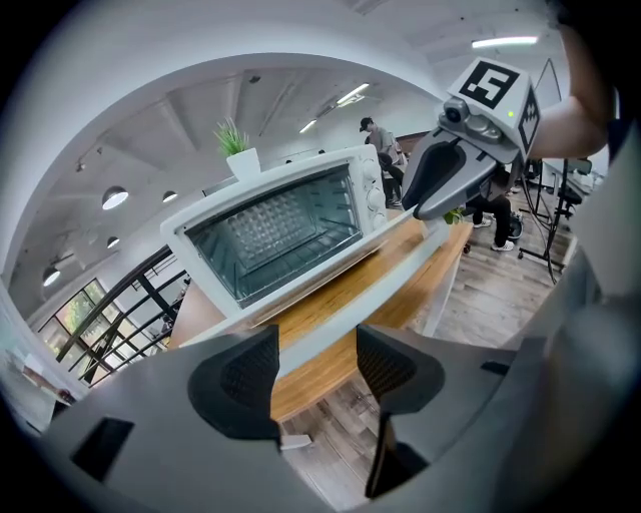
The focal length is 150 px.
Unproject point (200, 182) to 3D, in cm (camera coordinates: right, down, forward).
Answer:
(-404.7, -242.2, 412.4)

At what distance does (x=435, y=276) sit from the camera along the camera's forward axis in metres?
0.277

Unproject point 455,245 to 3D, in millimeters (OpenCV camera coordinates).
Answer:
(362, -20, 322)

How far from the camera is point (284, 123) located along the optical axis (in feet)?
14.519

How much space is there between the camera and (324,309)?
30.4 cm

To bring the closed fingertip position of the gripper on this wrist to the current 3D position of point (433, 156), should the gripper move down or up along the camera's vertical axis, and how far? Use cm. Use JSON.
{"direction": "up", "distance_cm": 16.8}

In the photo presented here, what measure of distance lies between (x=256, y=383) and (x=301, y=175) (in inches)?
10.32

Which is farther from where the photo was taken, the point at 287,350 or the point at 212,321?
the point at 212,321

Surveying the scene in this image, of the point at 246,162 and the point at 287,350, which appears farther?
the point at 246,162

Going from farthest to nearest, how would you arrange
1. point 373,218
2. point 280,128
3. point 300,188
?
point 280,128 > point 300,188 > point 373,218

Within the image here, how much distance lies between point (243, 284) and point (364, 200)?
371 millimetres

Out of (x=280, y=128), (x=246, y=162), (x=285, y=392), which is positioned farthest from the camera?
(x=280, y=128)

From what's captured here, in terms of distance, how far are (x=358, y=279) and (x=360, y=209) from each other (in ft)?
0.524

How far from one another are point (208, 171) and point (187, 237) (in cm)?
599.3

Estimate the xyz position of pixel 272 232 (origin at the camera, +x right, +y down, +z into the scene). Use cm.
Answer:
(-15.4, -6.8, 49.0)

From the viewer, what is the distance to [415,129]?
318.1cm

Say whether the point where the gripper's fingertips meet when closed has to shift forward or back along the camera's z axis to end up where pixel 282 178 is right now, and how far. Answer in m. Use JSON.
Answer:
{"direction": "forward", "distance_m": 0.109}

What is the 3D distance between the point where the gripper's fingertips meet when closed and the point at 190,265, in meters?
0.218

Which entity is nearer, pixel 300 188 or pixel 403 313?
pixel 403 313

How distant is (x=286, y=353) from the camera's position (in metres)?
0.092

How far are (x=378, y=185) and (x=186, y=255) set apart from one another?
1.269 ft

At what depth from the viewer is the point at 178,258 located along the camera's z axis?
17.5 cm

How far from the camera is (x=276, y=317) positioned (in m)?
0.316

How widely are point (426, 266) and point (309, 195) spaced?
0.393 m

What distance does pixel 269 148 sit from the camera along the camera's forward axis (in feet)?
15.346

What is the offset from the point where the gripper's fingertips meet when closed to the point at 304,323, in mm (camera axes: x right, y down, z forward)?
(-36, 87, 177)

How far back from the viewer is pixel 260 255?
48.8 centimetres
